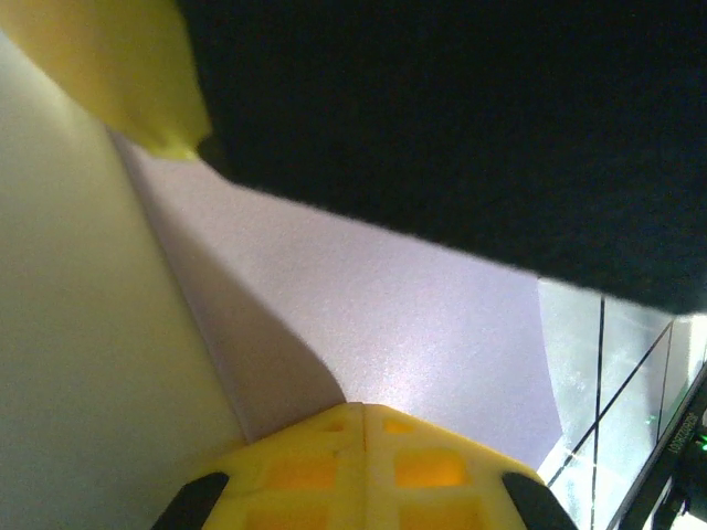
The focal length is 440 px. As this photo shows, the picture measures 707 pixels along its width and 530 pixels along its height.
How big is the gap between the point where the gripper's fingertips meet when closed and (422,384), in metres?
0.023

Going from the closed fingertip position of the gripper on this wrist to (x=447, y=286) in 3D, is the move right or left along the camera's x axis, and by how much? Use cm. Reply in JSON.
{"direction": "right", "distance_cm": 2.2}

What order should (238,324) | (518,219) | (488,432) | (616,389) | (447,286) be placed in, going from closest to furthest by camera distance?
1. (518,219)
2. (238,324)
3. (447,286)
4. (488,432)
5. (616,389)

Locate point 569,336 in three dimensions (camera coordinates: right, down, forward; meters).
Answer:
(0.081, 0.025, 0.161)

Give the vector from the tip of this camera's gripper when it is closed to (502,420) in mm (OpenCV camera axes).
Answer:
(47, 15, 47)

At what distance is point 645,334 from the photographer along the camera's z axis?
225 mm

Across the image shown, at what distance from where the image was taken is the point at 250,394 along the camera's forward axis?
0.251 ft

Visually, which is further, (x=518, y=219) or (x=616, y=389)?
(x=616, y=389)

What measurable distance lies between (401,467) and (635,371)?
213mm

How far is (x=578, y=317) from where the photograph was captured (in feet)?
0.536

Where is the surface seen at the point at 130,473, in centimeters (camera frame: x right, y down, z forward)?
(-3.3, 3.1, 6.5)

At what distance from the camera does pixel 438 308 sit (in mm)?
106

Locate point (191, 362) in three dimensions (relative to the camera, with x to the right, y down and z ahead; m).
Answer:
(-0.025, 0.015, 0.068)

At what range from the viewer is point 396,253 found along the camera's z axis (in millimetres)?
93

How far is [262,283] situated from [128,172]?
26 millimetres

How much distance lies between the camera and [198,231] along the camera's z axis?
2.54 inches

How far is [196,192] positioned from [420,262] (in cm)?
5.3

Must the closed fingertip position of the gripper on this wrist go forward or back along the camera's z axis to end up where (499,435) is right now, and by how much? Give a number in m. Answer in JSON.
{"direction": "forward", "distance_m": 0.048}

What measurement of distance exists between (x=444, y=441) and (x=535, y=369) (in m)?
0.088

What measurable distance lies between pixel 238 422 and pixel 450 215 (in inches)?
2.51

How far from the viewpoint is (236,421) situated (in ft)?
0.249

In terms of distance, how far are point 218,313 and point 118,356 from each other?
0.015 m

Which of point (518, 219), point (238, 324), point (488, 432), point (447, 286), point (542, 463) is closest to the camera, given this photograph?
point (518, 219)

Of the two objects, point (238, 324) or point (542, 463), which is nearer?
point (238, 324)

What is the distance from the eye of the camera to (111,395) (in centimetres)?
6.1

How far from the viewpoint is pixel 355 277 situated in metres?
0.087

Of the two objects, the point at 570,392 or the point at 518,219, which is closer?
the point at 518,219
